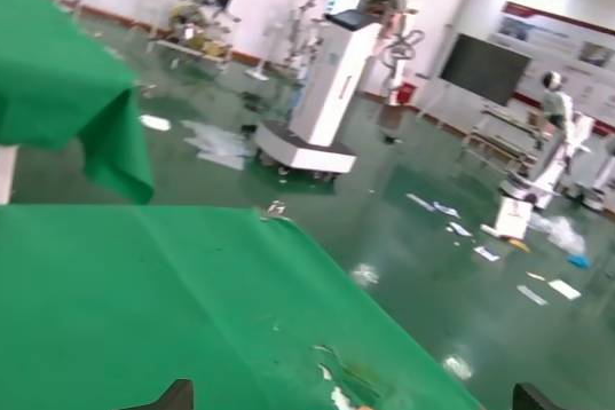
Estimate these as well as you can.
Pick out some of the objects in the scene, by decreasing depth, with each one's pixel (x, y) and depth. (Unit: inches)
1. black display screen: [493, 72]; 253.8 in
2. white humanoid robot: [537, 186]; 204.3 in
3. clear plastic bag: [560, 231]; 177.9 in
4. blue plastic piece: [581, 261]; 157.0 in
5. white paper sheet: [566, 290]; 129.1 in
6. clear plastic bag: [213, 143]; 126.4 in
7. white mobile robot base: [308, 142]; 122.7 in
8. black display screen: [352, 20]; 112.8 in

